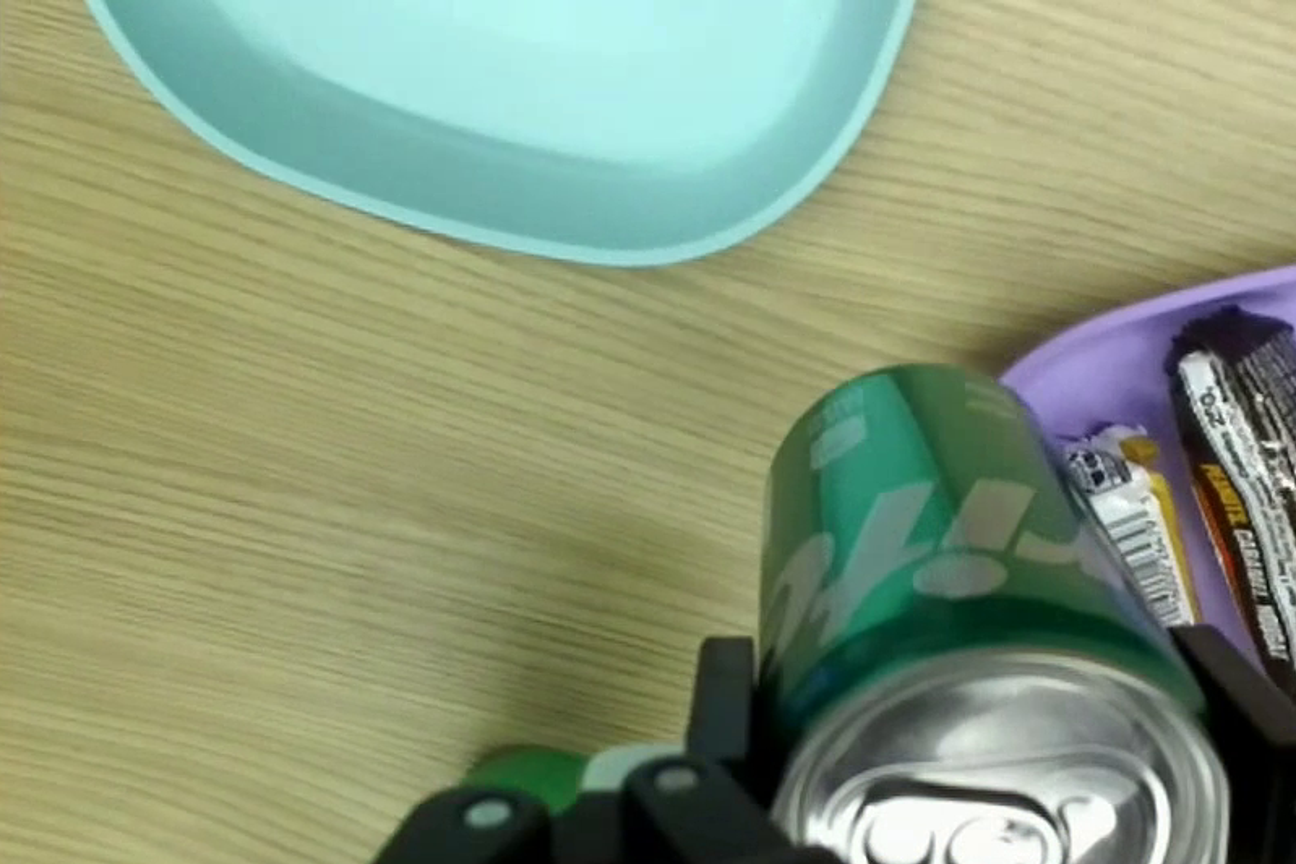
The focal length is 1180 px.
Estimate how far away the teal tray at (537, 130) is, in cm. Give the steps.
Physical size ≈ 14.8 cm
Opposite edges: (195, 133), (858, 133)
Size in the image = 858 - 195 = 663 px
Distance = focal length * physical size / size in the image = 1180 * 14.8 / 663 = 26.3 cm
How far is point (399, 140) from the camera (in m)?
0.285
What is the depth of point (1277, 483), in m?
0.285
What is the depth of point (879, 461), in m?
0.173
